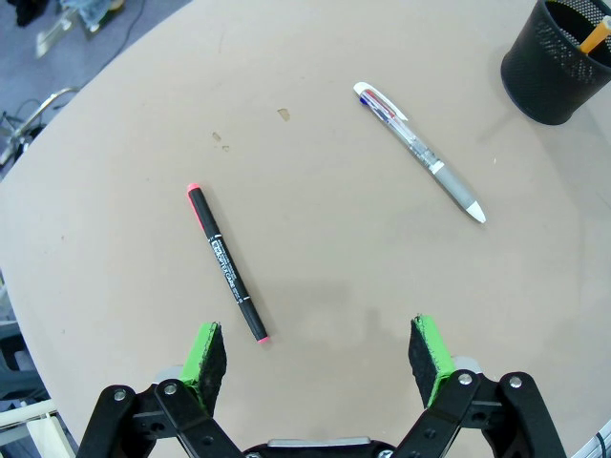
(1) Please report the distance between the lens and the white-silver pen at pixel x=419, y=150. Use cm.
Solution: around 23.8 cm
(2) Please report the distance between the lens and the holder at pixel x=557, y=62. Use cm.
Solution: around 16.4 cm
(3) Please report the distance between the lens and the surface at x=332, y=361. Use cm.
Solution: around 23.8 cm
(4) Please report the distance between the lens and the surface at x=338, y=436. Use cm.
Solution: around 23.0 cm
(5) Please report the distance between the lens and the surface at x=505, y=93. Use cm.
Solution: around 23.8 cm
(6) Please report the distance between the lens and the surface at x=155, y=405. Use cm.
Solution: around 9.2 cm
